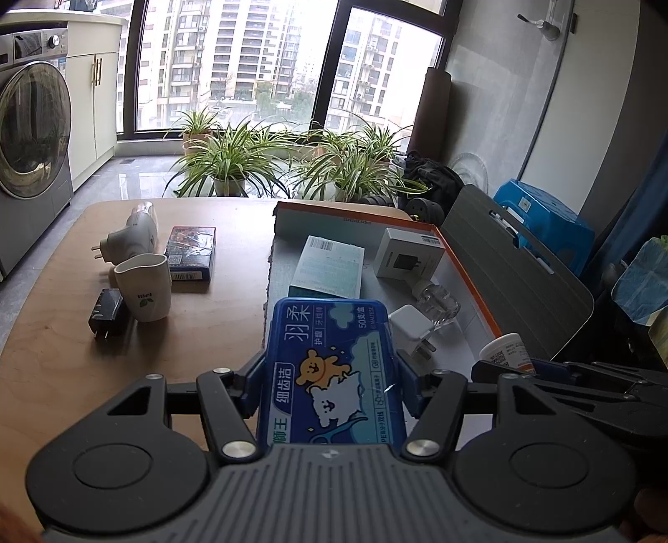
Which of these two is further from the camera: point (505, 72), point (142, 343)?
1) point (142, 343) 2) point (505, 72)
2
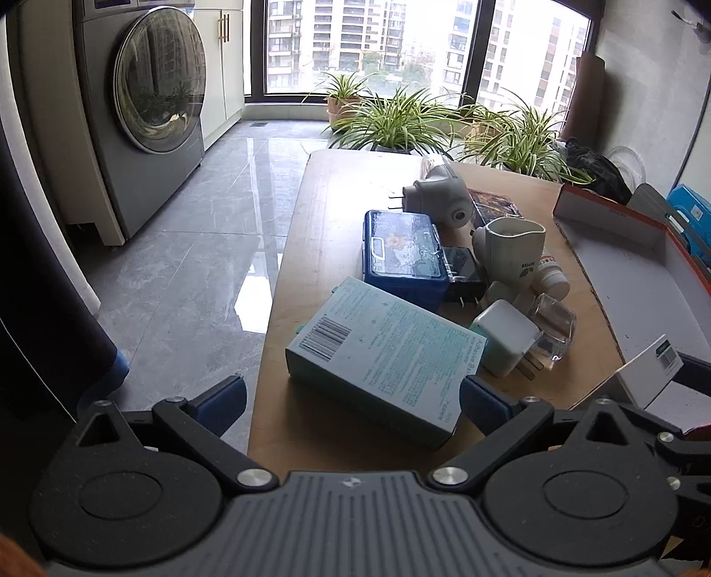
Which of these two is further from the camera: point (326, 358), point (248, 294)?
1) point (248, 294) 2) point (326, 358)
1
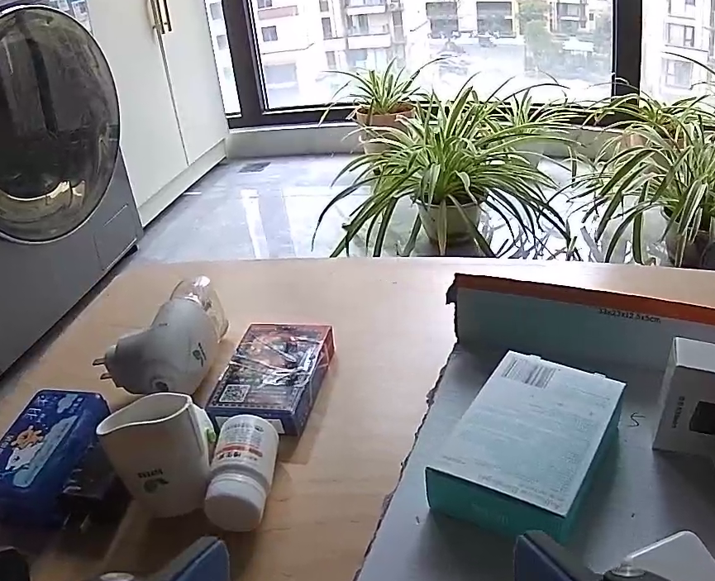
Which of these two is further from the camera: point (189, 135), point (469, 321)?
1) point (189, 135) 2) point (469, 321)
1
